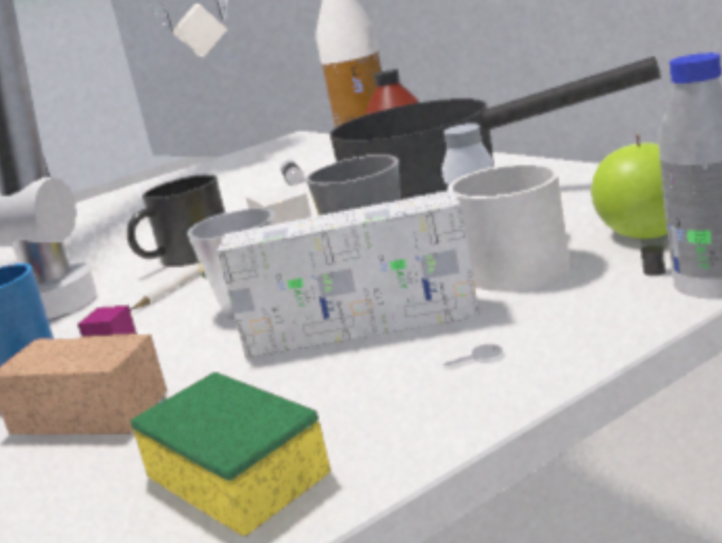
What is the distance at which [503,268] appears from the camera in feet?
2.061

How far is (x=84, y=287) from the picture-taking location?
782mm

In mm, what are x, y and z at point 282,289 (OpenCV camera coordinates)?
(-58, 12, 593)

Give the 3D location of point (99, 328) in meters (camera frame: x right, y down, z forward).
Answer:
(-0.213, 0.046, 0.653)

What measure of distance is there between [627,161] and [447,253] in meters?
0.177

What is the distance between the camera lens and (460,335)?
58.3cm

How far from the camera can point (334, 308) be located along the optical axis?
0.599 metres

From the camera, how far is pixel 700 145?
20.64 inches

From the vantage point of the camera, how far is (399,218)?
575mm

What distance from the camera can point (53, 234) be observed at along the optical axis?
0.751 meters

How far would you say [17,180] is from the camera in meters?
0.738

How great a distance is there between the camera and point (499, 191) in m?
0.688

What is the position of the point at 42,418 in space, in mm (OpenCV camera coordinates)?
(-219, 101, 554)
